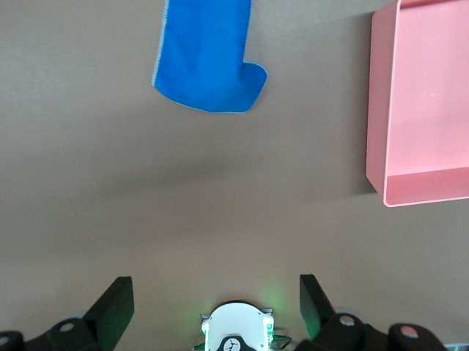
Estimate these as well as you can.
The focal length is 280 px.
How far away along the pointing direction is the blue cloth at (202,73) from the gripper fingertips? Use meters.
0.364m
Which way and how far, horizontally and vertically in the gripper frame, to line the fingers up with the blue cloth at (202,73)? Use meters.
0.045m left / 0.202m up
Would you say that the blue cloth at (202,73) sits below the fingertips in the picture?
no
